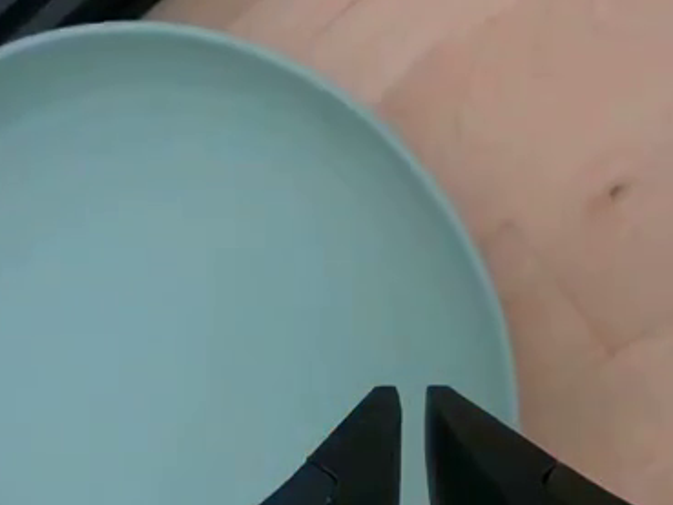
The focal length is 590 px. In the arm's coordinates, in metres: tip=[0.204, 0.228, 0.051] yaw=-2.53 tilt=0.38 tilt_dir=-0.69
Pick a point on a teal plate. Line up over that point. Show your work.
Teal plate: at (139, 252)
Going straight down, the gripper lands at: (415, 391)
Error right in the image ≈ -0.079 m
Error up in the image ≈ 0.041 m
Image right, in the arm's axes = (cos(yaw), sin(yaw)) = (cos(-2.53), sin(-2.53)) = (-0.819, -0.574)
Image up, in the arm's axes = (-sin(yaw), cos(yaw)) = (0.574, -0.819)
Move = error right · image right + error up · image up = -0.079 · (-0.819, -0.574) + 0.041 · (0.574, -0.819) = (0.088, 0.012) m
New position = tip + move = (0.204, 0.228) + (0.088, 0.012) = (0.292, 0.240) m
Distance to move = √(0.088² + 0.012²) = 0.089 m
Lined up to begin with (within 0.02 m)? 0.089 ≥ 0.02, so no
